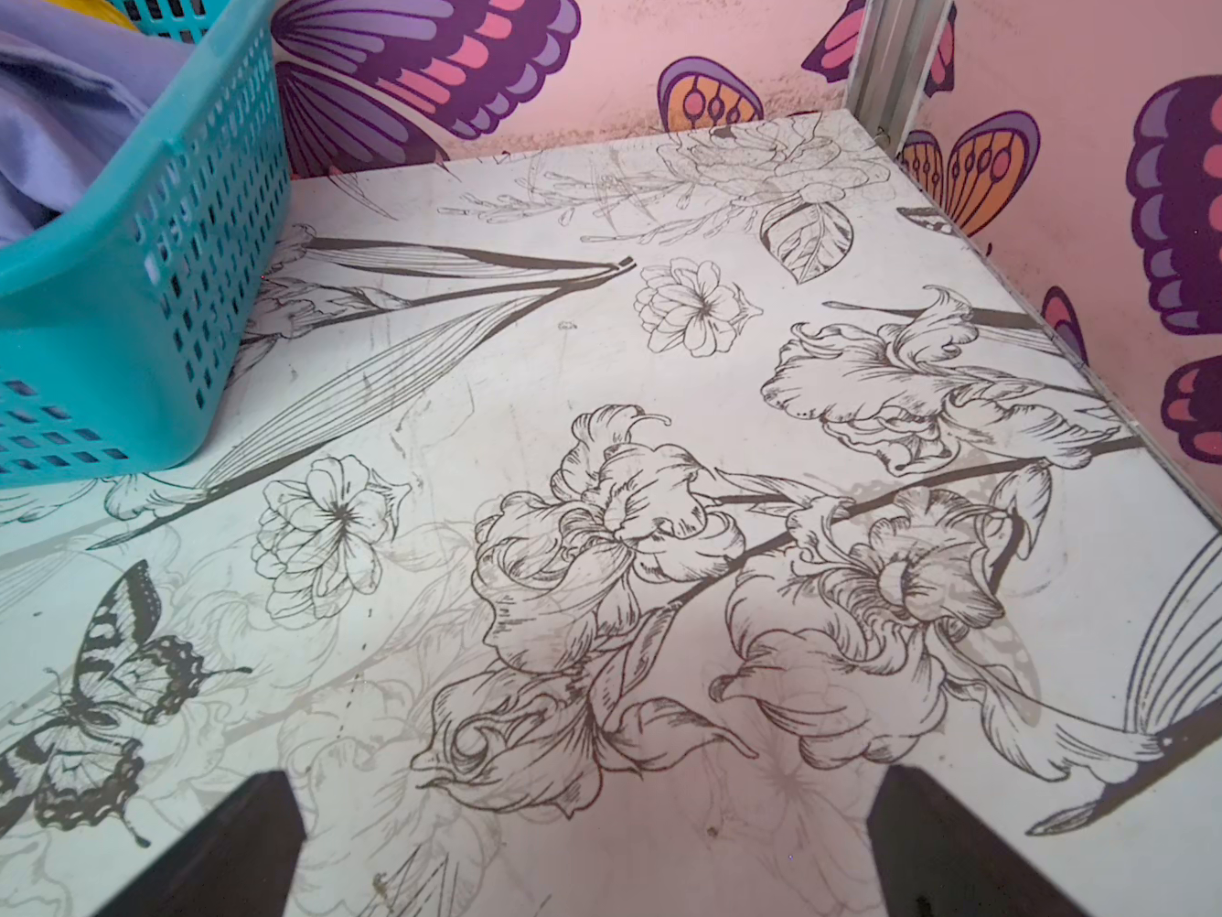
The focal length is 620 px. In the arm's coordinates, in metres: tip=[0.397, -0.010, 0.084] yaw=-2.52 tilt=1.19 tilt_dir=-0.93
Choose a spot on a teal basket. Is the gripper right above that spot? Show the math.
Teal basket: pixel (39, 361)
Spot straight below the gripper: (597, 898)
Error right in the picture ≈ -0.162 m
Error up in the picture ≈ 0.114 m
Picture right, in the arm's axes = (cos(yaw), sin(yaw)) = (cos(-2.52), sin(-2.52)) = (-0.813, -0.582)
Picture up, in the arm's axes = (-sin(yaw), cos(yaw)) = (0.582, -0.813)
Move = error right · picture right + error up · picture up = -0.162 · (-0.813, -0.582) + 0.114 · (0.582, -0.813) = (0.198, 0.002) m
New position = tip + move = (0.397, -0.010) + (0.198, 0.002) = (0.595, -0.008) m
Length of the move = √(0.198² + 0.002²) = 0.198 m
Lined up (within 0.02 m)? 0.198 ≥ 0.02, so no
